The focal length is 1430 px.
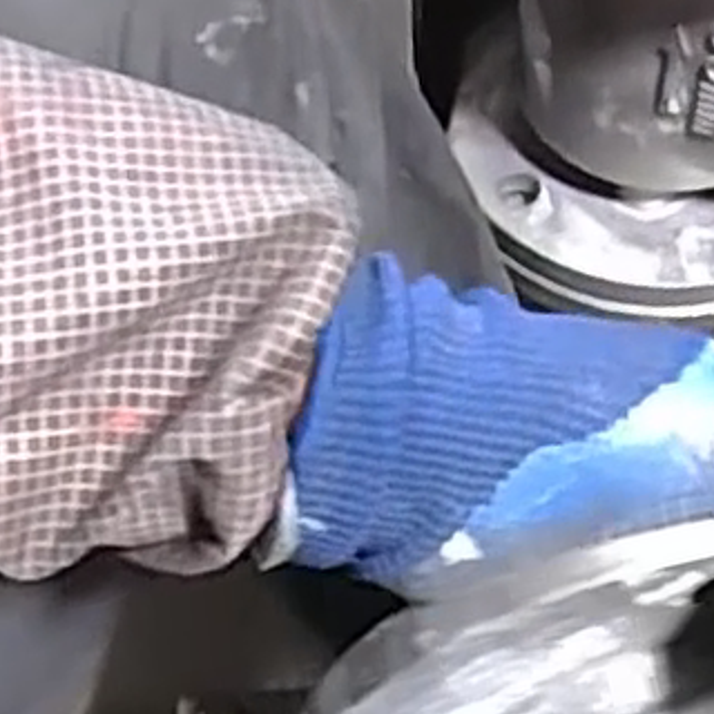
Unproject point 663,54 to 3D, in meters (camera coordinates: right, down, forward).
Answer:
(0.108, -0.106, 0.490)

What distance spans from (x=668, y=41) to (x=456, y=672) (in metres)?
0.249

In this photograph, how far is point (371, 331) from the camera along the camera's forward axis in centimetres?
28.1

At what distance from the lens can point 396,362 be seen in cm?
28.0

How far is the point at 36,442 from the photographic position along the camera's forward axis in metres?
0.273

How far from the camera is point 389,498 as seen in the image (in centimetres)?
28.6

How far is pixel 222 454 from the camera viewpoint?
26.4cm

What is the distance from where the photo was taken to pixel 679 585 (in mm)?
320

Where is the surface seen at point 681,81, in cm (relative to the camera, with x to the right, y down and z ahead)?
(11.6, -9.8, 49.8)

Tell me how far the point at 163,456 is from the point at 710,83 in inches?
11.73

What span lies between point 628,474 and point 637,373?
2.0 cm

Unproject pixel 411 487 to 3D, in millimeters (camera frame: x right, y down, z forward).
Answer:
(11, 25, 286)

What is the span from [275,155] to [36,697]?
193 millimetres

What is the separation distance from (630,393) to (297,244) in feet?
0.237

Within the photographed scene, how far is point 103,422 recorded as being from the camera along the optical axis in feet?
0.908

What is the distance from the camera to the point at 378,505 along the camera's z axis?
287 mm

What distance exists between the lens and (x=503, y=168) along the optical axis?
0.590 meters

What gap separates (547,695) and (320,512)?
0.323 feet
